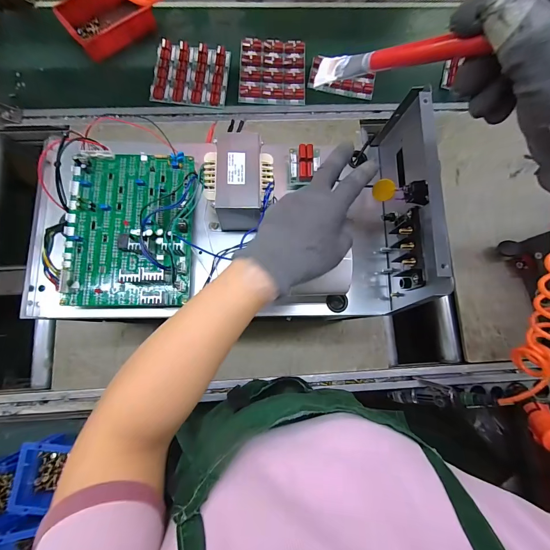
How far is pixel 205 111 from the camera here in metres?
0.747

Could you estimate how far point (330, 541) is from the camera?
0.169 metres

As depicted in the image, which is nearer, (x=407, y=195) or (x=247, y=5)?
(x=407, y=195)

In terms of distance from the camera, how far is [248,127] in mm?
747

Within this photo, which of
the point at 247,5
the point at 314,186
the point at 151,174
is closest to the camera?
the point at 314,186

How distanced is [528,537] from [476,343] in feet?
1.937

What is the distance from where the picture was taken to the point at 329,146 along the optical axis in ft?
2.364

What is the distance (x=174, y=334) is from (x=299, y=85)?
73.4 cm

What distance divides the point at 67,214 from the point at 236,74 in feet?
1.928

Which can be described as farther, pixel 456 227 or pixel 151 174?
pixel 456 227

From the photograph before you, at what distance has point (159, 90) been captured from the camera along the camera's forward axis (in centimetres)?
73.3

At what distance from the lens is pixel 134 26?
28.70 inches

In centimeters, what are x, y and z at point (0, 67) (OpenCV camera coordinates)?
(-67.8, -51.2, 74.6)

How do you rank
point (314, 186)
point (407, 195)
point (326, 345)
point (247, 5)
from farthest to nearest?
point (247, 5)
point (326, 345)
point (407, 195)
point (314, 186)

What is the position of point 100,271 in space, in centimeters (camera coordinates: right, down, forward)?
(-22.8, -0.5, 39.5)

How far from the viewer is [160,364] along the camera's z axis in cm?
24.9

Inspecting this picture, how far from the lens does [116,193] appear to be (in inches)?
16.38

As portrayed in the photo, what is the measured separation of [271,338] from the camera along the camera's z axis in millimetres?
656

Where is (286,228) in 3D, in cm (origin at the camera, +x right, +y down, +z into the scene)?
(1.0, -4.1, 26.6)

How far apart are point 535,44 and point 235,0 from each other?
0.929 m

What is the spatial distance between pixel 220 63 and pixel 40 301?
2.274ft

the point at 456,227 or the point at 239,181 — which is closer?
the point at 239,181

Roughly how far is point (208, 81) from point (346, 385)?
0.792 metres
